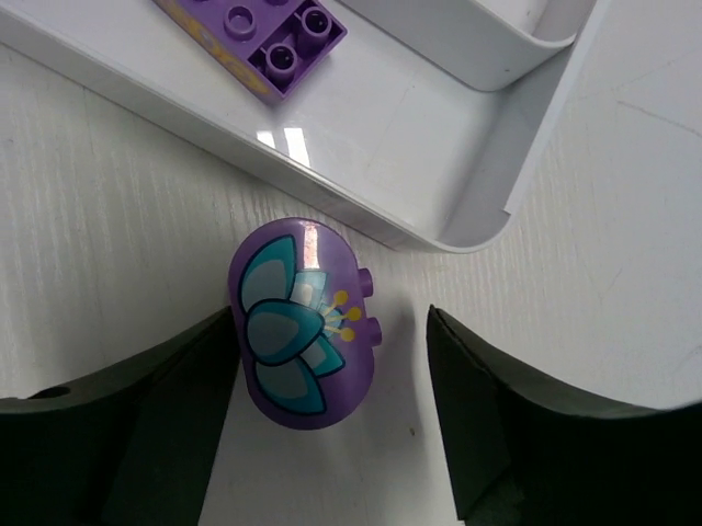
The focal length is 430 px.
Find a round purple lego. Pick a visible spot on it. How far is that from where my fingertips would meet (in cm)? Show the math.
Where the fingertips would meet: at (333, 317), depth ~ 14.9 cm
Round purple lego: at (298, 285), depth ~ 11.8 cm
Ahead = object depth - fingertip depth = 11.8 - 14.9 = -3.1 cm
Right of the fingertips ~ -0.8 cm
Down from the fingertips ~ -1.2 cm
Distance = sqrt(ahead**2 + right**2 + down**2) = sqrt((-3.1)**2 + (-0.8)**2 + (-1.2)**2) = 3.4 cm
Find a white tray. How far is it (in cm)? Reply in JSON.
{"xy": [420, 159], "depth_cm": 16.2}
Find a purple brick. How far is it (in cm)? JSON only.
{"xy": [269, 43], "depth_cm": 13.2}
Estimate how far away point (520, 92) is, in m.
0.15
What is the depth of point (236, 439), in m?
0.15
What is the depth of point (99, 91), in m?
0.13
